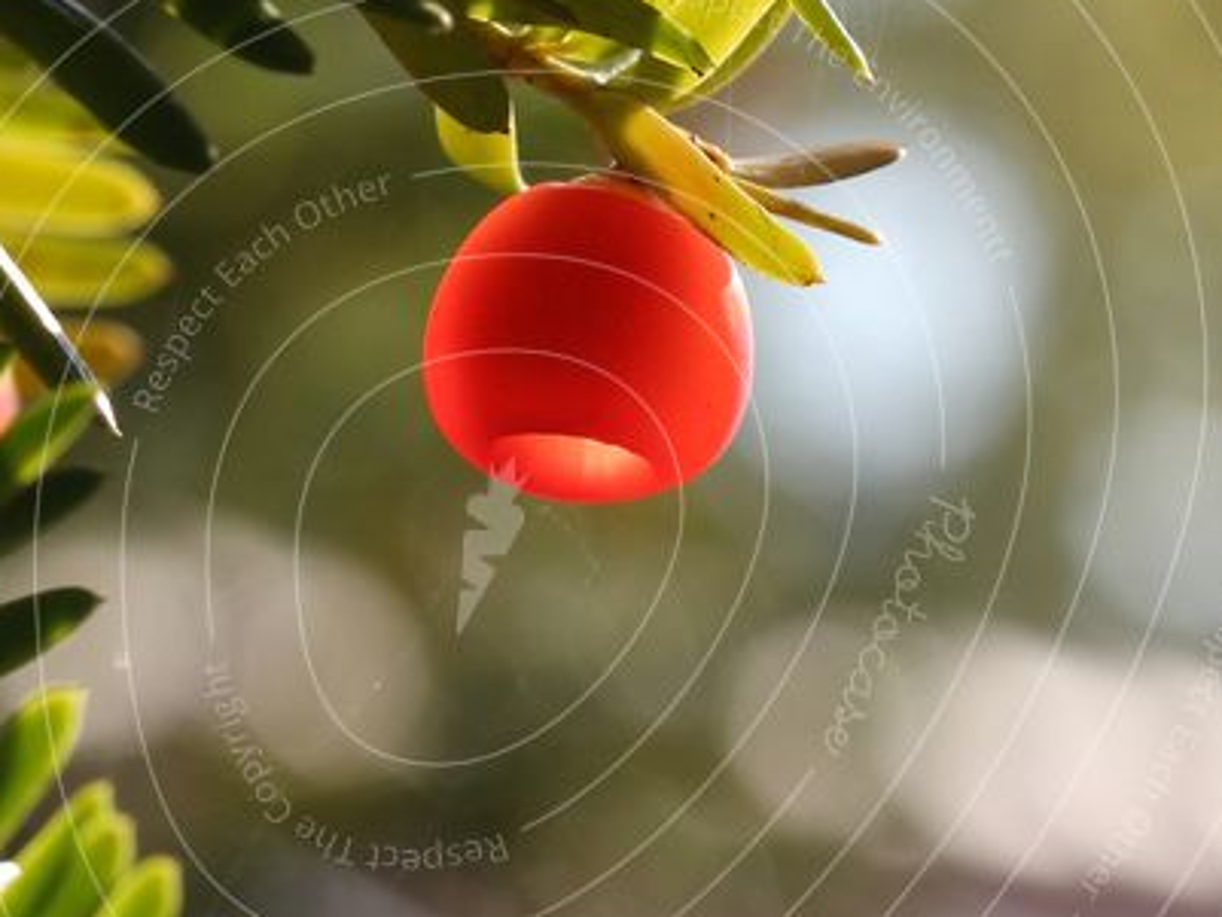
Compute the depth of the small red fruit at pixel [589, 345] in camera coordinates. The small red fruit at pixel [589, 345] has a depth from the camera of 12.1 cm.
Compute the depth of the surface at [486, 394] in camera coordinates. The surface at [486, 394] has a depth from the camera of 12.5 cm.
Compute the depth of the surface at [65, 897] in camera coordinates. The surface at [65, 897] has a depth from the camera of 11.6 cm.
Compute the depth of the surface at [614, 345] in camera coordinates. The surface at [614, 345] has a depth from the camera of 12.1 cm.
